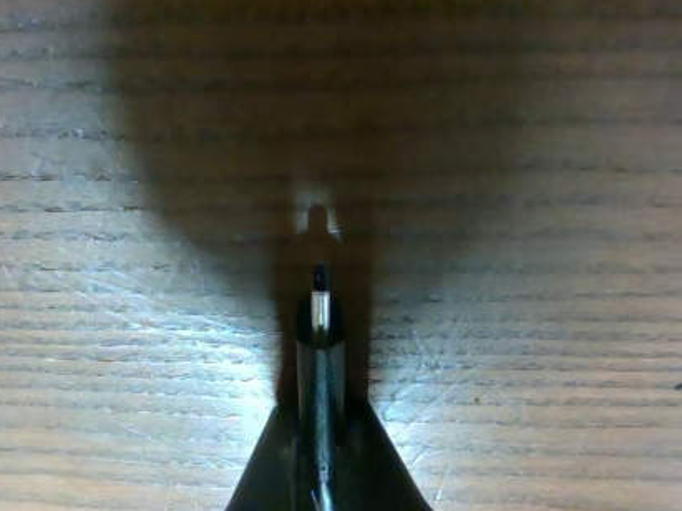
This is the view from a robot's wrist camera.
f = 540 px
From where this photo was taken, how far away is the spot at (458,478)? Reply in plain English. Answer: Looking through the camera, the spot at (458,478) is about 108 millimetres away.
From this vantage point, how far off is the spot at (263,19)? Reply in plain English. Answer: From the lens, the spot at (263,19) is about 53 millimetres away.
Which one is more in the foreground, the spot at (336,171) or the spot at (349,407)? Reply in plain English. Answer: The spot at (336,171) and the spot at (349,407) differ in depth, and the closer of them is the spot at (336,171).
